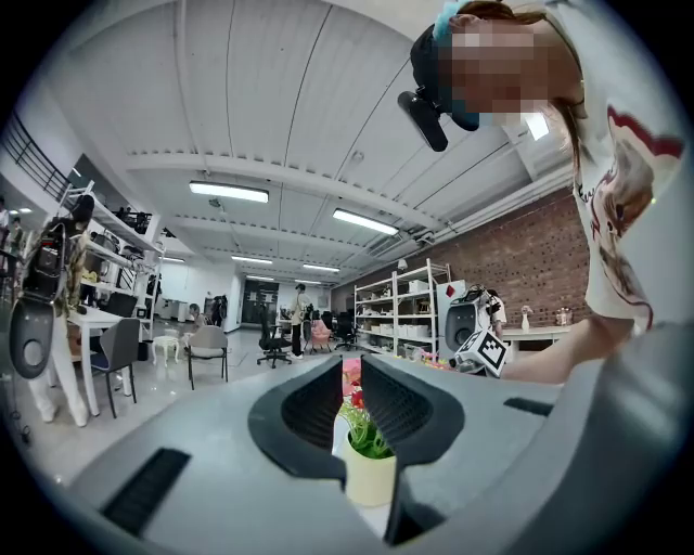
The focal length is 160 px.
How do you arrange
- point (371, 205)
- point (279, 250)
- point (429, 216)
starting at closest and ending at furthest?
1. point (371, 205)
2. point (429, 216)
3. point (279, 250)

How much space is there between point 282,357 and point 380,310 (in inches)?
113.83

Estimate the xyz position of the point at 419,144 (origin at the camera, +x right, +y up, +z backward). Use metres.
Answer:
(0.850, 1.595, -1.590)

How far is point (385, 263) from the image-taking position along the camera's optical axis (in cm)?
506.8

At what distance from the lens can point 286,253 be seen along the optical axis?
5.235 metres

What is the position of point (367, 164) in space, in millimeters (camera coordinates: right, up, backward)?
(244, 1516, -1969)

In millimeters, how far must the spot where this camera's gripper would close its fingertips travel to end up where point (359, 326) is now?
5286

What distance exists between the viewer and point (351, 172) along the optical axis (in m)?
2.125

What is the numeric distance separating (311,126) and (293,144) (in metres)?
0.353

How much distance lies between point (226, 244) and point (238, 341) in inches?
113.92

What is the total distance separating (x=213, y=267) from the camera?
181.89 inches

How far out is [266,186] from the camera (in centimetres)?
234.9

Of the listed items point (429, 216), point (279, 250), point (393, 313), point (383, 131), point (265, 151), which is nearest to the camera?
point (383, 131)

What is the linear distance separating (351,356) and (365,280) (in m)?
2.818

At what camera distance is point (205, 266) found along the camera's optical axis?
4.515 metres

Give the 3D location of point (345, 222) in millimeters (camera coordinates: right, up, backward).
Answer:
(-80, 1150, -3454)

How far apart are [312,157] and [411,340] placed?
3.680 m

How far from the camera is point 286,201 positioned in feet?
8.960

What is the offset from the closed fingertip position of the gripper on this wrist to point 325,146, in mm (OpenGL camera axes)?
(-293, 1642, -1595)

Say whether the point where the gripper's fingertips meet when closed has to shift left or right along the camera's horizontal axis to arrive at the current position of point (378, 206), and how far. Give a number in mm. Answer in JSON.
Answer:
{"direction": "right", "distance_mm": 487}

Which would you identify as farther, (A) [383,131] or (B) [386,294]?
(B) [386,294]

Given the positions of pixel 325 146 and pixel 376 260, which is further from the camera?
pixel 376 260

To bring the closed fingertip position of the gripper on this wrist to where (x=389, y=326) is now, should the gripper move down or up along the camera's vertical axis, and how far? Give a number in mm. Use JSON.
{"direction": "down", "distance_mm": 1153}

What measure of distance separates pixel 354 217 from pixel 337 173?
2.357ft

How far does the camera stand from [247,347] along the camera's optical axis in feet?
11.928

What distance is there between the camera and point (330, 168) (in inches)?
80.45

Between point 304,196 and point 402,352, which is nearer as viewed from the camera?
point 304,196
